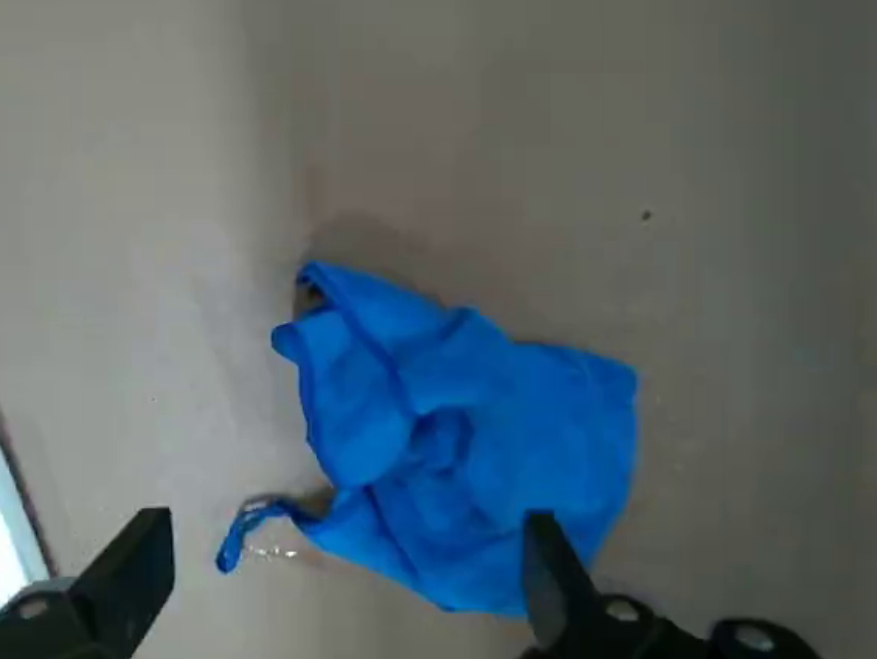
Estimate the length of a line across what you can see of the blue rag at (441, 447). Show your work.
True size ≈ 12.2 cm
Edges: (407, 586), (475, 311)
Apparent size = sqrt((475 - 407)^2 + (586 - 311)^2) = 283 px
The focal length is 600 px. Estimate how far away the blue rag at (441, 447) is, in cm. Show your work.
Distance = focal length * true size / apparent size = 600 * 12.2 / 283 = 25.9 cm
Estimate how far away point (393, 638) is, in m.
0.294
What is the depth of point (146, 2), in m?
0.219
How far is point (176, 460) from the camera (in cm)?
26.8
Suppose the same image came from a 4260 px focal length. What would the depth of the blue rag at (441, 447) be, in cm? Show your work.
Distance = focal length * true size / apparent size = 4260 * 12.2 / 283 = 183.6 cm
